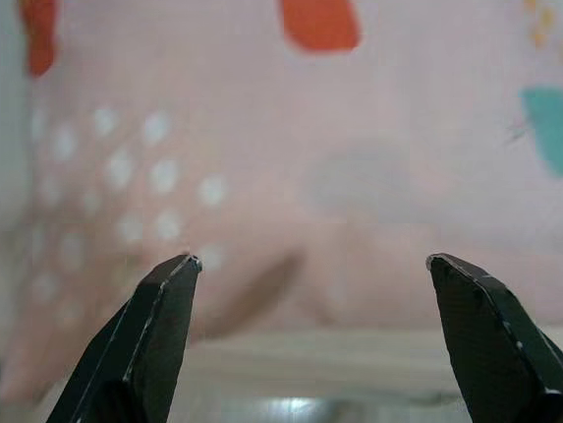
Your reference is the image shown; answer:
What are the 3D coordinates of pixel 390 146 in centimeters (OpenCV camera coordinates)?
(5.3, -3.2, 19.3)

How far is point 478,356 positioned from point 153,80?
17.8 cm

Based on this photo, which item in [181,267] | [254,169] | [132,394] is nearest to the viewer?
[132,394]

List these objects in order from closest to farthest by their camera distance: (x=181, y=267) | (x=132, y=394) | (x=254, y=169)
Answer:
1. (x=132, y=394)
2. (x=181, y=267)
3. (x=254, y=169)

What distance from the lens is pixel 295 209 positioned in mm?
191

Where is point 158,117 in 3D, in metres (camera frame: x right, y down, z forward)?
(-0.059, -0.046, 0.193)

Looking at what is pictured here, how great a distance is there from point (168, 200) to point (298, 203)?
63 mm

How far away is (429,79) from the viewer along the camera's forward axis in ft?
0.664

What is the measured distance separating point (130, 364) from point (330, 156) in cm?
14.0

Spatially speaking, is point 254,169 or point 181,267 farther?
point 254,169

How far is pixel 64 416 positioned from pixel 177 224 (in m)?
0.138

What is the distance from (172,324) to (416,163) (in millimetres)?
146

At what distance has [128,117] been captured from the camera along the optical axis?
19.5 cm

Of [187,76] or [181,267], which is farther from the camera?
[187,76]

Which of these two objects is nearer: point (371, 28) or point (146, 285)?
point (146, 285)

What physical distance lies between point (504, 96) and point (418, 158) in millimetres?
69

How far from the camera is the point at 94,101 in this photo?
19.5cm

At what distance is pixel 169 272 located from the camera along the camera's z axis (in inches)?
3.71

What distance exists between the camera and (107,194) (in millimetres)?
200

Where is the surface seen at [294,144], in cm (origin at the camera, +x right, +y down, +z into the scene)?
(0.6, -3.2, 18.9)

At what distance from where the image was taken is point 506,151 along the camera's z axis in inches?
8.21

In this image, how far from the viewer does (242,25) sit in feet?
0.644

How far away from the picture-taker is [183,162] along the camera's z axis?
19.3cm
